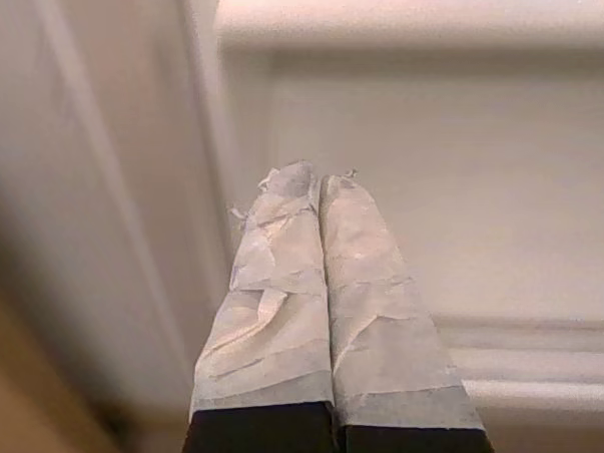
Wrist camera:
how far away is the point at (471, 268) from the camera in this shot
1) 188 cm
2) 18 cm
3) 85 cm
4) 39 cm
3
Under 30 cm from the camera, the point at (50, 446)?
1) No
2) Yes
1
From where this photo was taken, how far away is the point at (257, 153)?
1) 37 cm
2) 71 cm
2
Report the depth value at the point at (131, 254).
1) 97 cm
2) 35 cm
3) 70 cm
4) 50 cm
4
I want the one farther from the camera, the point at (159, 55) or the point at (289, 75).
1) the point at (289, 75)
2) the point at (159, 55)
1
